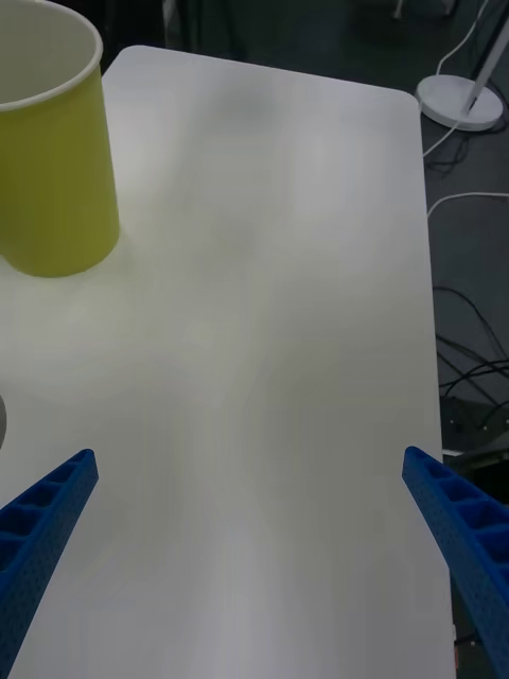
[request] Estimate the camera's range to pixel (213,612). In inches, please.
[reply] 14.0
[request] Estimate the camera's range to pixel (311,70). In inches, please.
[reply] 90.8
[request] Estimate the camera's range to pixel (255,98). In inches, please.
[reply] 30.5
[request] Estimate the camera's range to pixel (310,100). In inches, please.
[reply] 30.9
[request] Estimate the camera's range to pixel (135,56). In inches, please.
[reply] 32.2
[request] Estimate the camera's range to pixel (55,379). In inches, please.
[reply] 17.9
